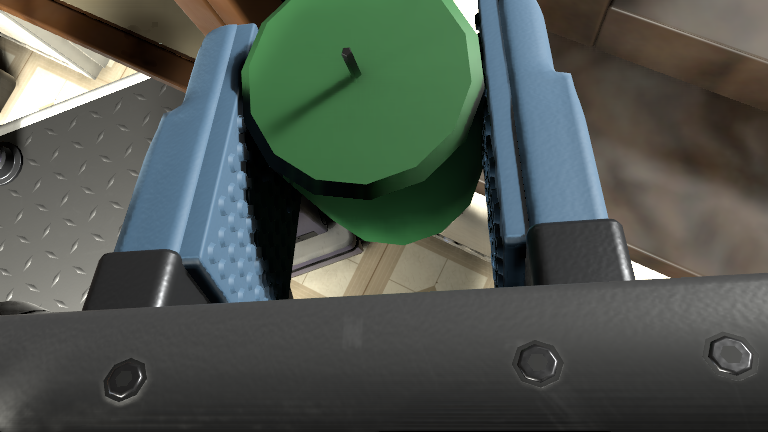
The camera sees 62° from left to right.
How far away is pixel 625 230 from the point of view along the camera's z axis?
13.11 inches

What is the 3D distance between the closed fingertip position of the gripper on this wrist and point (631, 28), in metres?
0.238

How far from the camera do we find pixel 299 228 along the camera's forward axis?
4.377ft

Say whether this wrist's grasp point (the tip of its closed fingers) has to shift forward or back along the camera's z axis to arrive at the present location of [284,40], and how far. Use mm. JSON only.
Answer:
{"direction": "back", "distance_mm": 25}

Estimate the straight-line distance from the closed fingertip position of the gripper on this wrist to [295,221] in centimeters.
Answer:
3.2

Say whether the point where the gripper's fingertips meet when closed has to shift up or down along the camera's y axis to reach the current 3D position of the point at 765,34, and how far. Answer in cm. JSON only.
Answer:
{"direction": "up", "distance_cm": 5.9}

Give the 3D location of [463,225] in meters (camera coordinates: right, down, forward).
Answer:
(0.160, 0.019, 1.287)

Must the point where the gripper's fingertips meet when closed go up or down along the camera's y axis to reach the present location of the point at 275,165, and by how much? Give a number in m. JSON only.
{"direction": "down", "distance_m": 0.018}

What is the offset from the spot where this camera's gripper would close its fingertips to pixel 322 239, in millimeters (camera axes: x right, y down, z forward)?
(-137, 79, 1305)

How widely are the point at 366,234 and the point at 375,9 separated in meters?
0.049

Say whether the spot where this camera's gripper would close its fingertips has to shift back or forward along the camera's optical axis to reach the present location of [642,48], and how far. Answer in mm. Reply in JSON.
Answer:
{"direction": "forward", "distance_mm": 204}

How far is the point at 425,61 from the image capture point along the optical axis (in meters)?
0.099

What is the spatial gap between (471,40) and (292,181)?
3.6 centimetres

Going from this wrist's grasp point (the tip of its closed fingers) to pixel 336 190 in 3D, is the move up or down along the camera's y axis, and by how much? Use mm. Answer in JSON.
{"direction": "down", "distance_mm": 22}

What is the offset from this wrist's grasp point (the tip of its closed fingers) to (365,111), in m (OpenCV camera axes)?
(-0.002, 0.010, -0.030)

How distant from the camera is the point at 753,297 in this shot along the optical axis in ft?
0.207

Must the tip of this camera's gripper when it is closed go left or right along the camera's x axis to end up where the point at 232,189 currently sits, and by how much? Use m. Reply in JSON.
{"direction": "left", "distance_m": 0.022}

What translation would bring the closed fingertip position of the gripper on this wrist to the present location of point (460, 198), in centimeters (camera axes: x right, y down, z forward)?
(1.6, 2.2, 0.0)

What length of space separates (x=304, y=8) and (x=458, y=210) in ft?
0.180

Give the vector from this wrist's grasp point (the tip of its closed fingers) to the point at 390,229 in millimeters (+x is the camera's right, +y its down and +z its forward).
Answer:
(2, 28, -5)
